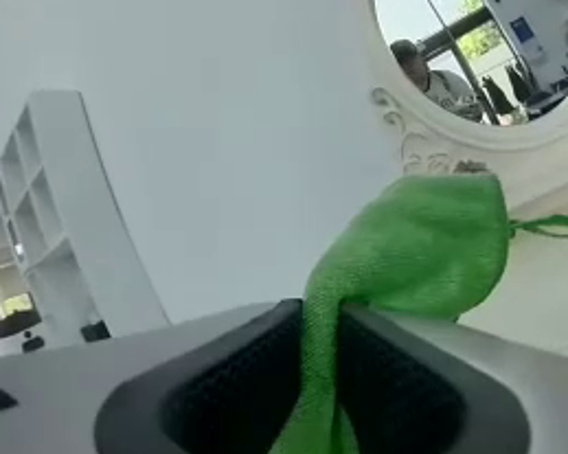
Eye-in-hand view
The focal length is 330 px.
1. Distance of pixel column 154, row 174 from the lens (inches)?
~47.8 inches.
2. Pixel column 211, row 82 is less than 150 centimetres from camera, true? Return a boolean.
True
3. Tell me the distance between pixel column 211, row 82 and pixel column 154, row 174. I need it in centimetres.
~44.8 centimetres.
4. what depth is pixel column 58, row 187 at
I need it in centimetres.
~124.3 centimetres.
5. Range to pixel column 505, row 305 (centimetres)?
~53.1 centimetres.
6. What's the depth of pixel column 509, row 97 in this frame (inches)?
~22.6 inches.
